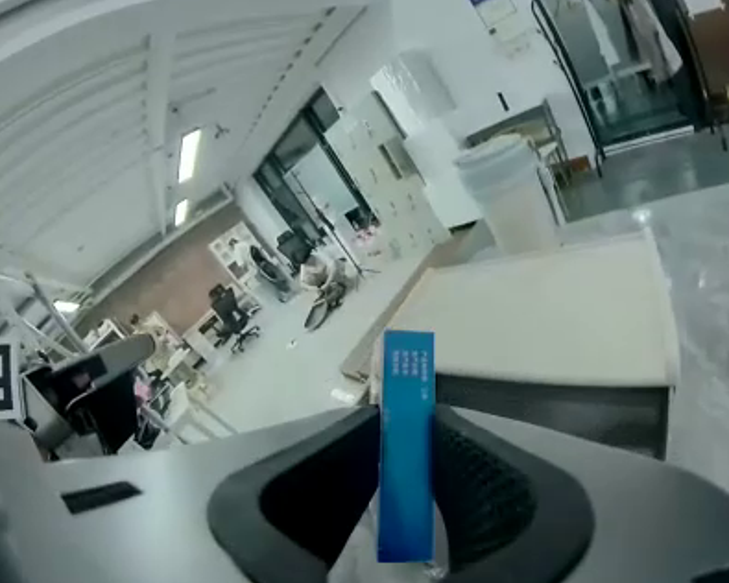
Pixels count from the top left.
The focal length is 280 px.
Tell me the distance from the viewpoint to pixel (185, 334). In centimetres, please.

538.4

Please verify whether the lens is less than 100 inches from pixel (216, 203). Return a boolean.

false

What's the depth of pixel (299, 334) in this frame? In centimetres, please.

363.7

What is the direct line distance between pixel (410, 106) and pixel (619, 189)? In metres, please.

1.801

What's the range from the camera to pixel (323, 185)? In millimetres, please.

4444

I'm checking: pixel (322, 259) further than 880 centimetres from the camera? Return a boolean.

false

